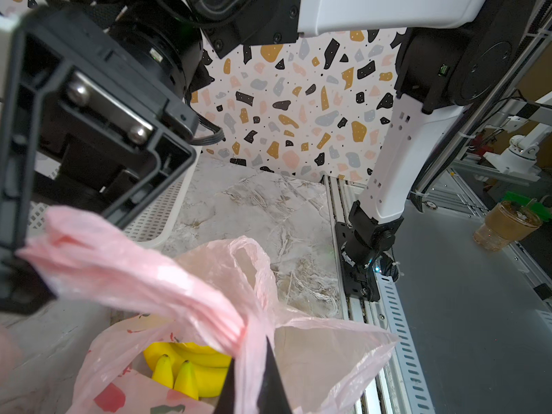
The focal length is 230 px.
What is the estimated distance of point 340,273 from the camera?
0.515 m

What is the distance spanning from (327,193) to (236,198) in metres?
0.284

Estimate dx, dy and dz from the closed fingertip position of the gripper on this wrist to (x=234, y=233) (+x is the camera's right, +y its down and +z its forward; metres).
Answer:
(-0.089, 0.005, 0.429)

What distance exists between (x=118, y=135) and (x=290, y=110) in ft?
2.125

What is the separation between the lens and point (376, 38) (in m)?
0.584

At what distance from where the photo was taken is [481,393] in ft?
1.341

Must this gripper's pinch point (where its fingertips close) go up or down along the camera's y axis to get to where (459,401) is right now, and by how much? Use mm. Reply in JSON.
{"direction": "down", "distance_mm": 239}

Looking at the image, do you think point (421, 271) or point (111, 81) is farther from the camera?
point (421, 271)

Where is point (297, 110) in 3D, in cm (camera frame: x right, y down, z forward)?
(5.8, -25.5, 68.1)

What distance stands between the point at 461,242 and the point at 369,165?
32.0 centimetres

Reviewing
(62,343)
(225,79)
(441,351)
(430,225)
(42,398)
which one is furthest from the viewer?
(430,225)

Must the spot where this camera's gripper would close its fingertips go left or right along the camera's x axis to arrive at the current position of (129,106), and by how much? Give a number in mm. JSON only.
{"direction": "left", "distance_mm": 45}

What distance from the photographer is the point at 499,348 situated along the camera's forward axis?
1.580ft

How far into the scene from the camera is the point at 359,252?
505 mm

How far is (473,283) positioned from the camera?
1.956 feet

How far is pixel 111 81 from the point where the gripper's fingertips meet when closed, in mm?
109

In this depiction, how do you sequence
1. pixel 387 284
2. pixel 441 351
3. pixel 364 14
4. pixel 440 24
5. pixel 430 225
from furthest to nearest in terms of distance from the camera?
pixel 430 225
pixel 387 284
pixel 441 351
pixel 440 24
pixel 364 14

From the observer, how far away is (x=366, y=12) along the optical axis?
0.197 meters

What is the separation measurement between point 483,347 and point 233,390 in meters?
0.613

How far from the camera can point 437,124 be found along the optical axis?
0.317 m

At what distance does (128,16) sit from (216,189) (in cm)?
48.7

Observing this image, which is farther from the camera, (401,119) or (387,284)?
(387,284)

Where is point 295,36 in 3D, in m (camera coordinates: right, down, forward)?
(0.013, -0.115, 0.174)

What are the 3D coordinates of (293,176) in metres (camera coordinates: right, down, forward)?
(0.053, -0.093, 0.800)

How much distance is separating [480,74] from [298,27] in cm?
21.3

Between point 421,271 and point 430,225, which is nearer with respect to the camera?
point 421,271

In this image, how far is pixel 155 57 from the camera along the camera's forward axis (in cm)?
13.6
